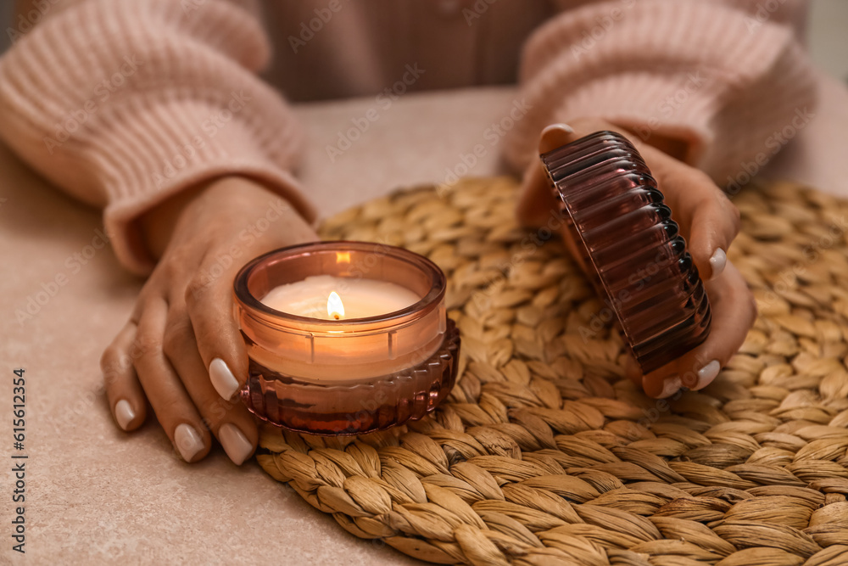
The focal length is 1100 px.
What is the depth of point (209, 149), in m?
0.61
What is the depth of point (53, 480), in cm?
43.9
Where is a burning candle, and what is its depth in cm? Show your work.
Location: (344, 337)
Endpoints: (241, 327), (458, 347)
Size in pixels = √((458 - 241)² + (347 - 327)²) = 218 px
Real size ≈ 8.8 cm
Depth = focal length × real size / size in pixels = 1100 × 8.8 / 218 = 44.4 cm
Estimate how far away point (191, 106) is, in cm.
63.2
